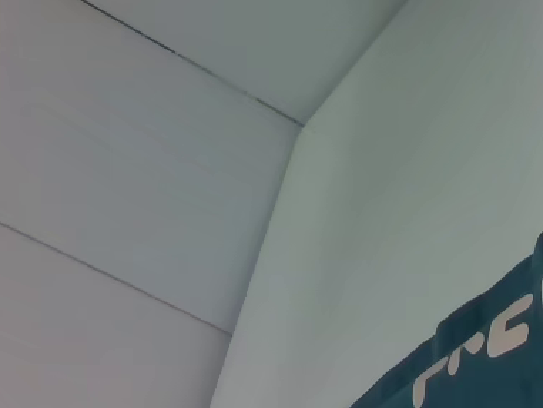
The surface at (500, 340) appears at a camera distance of 50.1 cm.
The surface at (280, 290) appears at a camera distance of 101.8 cm.
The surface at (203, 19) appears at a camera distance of 121.1 cm.
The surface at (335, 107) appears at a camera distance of 121.2 cm.
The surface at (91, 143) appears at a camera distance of 116.5 cm.
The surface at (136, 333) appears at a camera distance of 107.5 cm.
